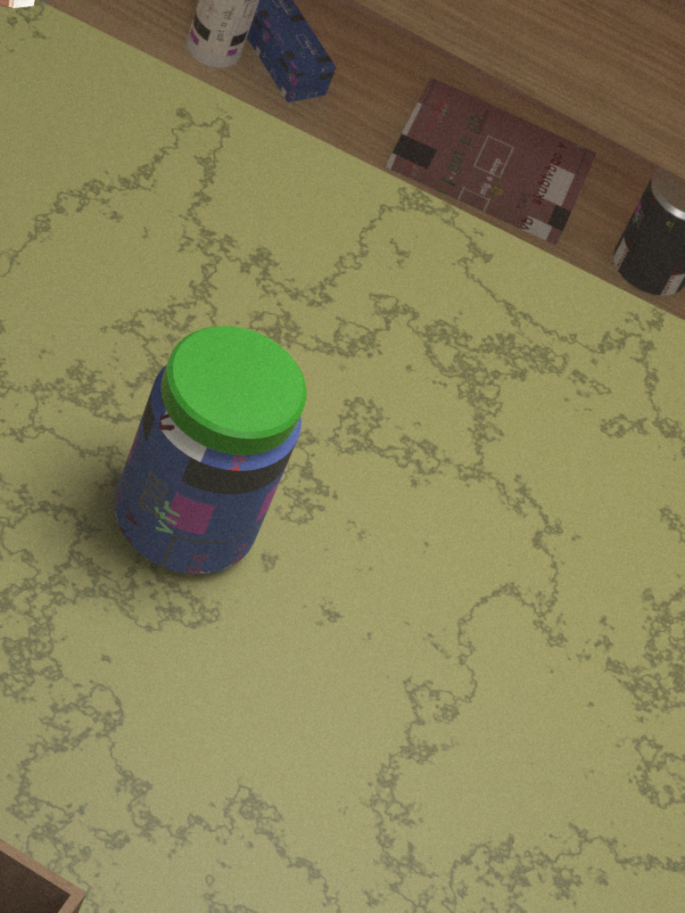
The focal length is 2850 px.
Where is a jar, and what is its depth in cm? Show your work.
Pixel: (210, 449)
Edge pixels: (168, 568), (254, 331)
Size in the image = sqrt((254 - 168)^2 + (568 - 331)^2) = 252 px
Actual size: about 11.0 cm
Depth = focal length * actual size / size in the image = 2850 * 11.0 / 252 = 124.4 cm
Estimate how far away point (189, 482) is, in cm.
115.5
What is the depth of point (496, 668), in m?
1.22
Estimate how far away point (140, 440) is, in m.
1.17
